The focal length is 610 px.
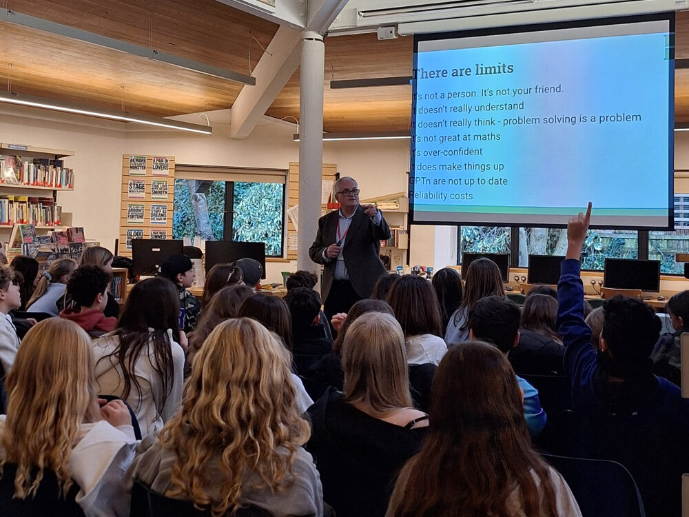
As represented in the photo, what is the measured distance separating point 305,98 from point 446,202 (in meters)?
1.82

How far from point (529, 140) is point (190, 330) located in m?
2.39

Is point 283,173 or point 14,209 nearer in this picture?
point 14,209

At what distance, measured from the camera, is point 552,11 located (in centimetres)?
445

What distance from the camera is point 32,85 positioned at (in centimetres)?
733

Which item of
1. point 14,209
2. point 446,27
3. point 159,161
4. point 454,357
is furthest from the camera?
point 159,161

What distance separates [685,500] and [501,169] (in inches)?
108

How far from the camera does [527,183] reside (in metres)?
3.60

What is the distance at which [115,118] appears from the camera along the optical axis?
8.01 metres

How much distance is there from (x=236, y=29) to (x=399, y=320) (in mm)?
4012

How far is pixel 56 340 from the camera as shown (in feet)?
5.04

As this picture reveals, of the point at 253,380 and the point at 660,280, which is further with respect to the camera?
the point at 660,280

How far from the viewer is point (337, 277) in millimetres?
3869

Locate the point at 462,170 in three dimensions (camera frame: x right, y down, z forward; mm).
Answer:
(732, -544, 3759)

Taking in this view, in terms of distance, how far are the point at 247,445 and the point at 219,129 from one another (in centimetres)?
833

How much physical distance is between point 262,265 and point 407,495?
5.43 m

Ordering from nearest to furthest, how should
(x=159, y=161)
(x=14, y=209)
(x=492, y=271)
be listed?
1. (x=492, y=271)
2. (x=14, y=209)
3. (x=159, y=161)

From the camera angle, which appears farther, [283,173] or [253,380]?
[283,173]

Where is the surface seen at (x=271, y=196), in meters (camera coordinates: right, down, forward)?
(-1.16, -1.00, 9.70)

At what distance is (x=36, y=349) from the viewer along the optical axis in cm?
153

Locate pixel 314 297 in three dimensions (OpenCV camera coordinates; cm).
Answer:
(-13, 17, 272)

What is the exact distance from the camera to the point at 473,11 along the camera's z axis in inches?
189

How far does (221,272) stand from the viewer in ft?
11.7
